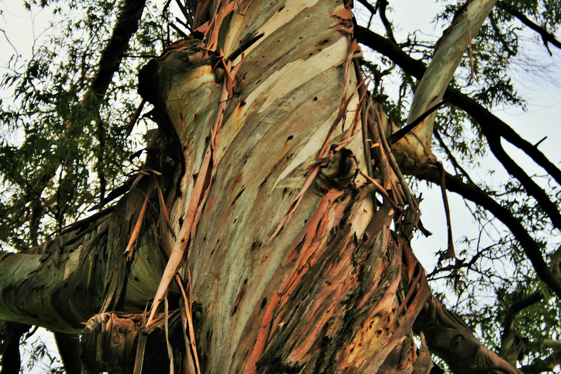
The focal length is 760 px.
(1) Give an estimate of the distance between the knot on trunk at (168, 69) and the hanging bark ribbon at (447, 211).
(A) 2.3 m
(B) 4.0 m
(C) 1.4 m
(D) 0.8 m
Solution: C
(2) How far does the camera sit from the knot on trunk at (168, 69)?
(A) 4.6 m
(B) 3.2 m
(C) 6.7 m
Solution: B
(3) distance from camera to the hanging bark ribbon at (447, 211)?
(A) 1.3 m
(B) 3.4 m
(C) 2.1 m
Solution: B
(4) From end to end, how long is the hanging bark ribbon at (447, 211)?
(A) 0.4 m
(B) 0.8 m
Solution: A
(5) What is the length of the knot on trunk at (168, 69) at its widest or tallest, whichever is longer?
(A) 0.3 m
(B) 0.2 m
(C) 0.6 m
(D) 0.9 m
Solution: A
